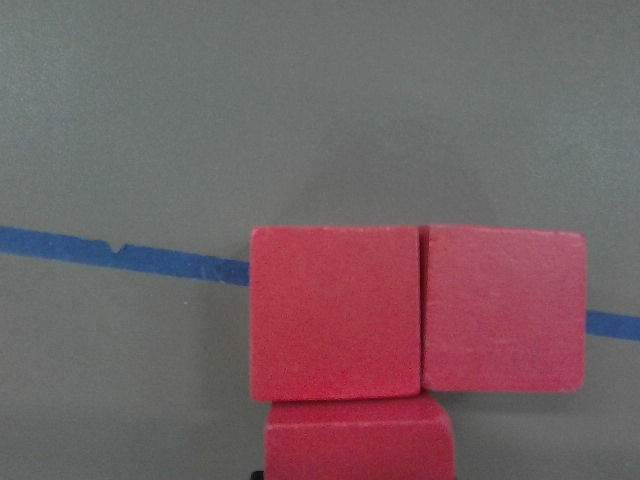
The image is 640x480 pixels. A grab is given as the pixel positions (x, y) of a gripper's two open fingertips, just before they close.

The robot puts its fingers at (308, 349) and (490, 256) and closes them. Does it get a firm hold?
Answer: No

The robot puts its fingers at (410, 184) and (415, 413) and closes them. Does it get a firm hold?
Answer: Yes

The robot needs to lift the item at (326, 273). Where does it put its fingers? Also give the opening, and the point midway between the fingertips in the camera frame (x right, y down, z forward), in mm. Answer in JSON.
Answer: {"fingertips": [[400, 198], [402, 406]], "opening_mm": 77, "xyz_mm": [30, 22, 171]}

